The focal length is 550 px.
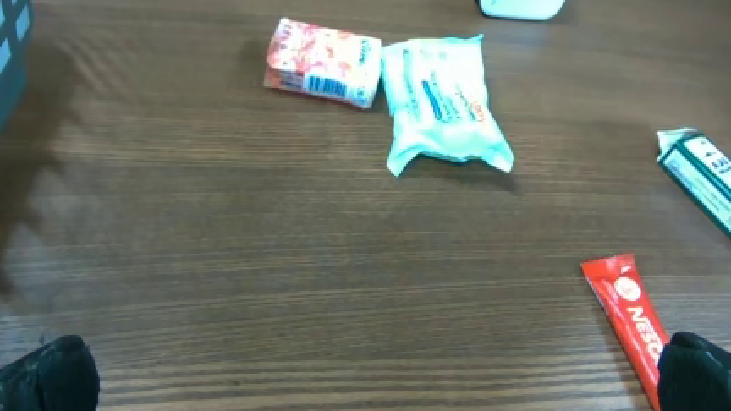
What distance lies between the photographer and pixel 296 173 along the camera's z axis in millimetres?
331

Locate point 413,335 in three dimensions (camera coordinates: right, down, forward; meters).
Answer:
(0.025, 0.066, 0.283)

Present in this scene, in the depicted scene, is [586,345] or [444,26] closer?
[586,345]

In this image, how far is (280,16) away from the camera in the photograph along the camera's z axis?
42.3 centimetres

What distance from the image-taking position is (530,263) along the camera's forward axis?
0.327 metres

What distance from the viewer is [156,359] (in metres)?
0.250

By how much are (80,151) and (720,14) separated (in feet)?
2.191

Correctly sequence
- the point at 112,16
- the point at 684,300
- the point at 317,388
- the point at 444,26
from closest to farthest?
the point at 317,388 < the point at 684,300 < the point at 112,16 < the point at 444,26

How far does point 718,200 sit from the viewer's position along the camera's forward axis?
37.7 cm

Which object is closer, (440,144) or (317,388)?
(317,388)

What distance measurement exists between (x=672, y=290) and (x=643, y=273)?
1.9 centimetres

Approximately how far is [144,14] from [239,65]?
83mm

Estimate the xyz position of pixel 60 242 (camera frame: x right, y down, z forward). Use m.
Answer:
(-0.149, 0.018, 0.273)

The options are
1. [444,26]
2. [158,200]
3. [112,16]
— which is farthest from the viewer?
[444,26]

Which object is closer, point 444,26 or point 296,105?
point 296,105

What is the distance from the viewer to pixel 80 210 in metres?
0.286

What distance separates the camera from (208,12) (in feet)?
1.337

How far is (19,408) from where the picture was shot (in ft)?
0.253

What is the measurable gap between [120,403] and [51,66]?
221 mm

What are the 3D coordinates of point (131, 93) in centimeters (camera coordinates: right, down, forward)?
(-14.6, -7.0, 34.3)

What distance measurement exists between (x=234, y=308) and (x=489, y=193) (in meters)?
0.175

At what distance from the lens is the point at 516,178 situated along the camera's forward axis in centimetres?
36.8

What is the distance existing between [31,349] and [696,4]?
0.705 meters
